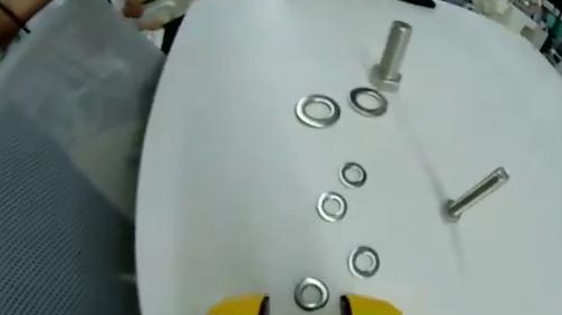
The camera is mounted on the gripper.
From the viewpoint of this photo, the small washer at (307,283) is 12 cm away.
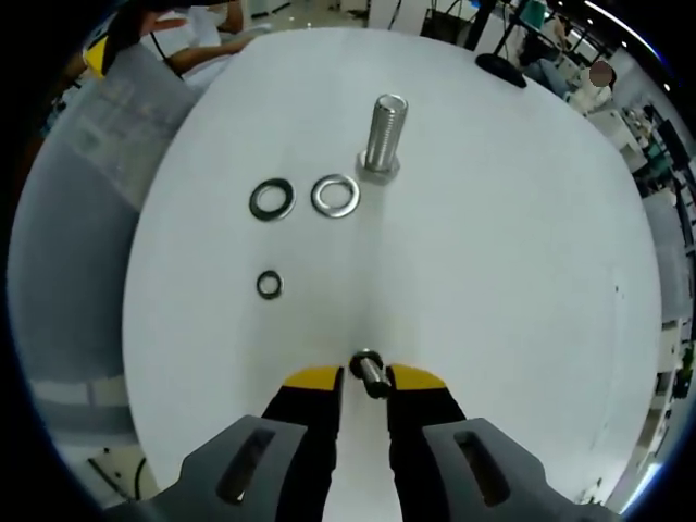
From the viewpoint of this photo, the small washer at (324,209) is 15 cm away.
